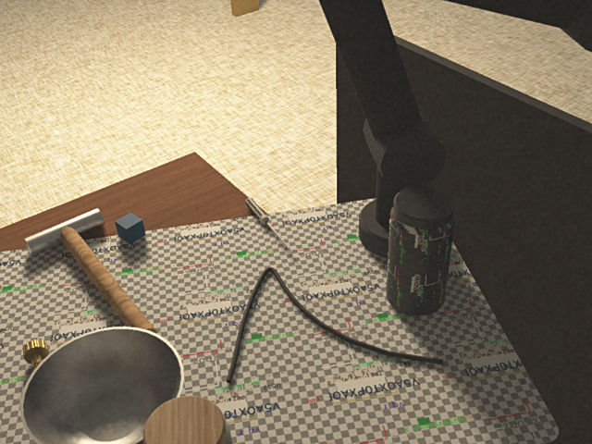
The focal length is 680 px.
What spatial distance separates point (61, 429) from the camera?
0.726 meters

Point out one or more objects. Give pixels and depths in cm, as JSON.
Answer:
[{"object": "bolt", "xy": [35, 351], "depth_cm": 80.2}, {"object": "cube", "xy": [130, 228], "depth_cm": 97.0}, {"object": "jar", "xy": [419, 250], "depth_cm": 77.6}]

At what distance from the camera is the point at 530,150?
0.979 meters

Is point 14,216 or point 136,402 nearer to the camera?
point 136,402

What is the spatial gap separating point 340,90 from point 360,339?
62.4 cm

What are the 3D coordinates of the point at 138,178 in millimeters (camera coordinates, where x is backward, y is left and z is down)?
(-1117, 258, -70)

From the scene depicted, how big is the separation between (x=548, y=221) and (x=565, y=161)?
0.108 meters

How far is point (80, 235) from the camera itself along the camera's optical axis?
3.302 ft

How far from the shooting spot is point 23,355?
799mm

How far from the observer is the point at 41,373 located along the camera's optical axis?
2.437ft

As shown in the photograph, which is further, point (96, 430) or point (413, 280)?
point (413, 280)

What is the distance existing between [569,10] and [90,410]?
0.712 m

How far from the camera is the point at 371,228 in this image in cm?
93.2

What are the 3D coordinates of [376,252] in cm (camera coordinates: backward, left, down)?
(-93.5, -10.9, 4.1)

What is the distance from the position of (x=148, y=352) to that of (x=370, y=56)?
418 millimetres

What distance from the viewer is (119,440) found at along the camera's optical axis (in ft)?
2.365

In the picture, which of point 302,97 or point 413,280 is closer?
point 413,280

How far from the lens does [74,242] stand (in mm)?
951
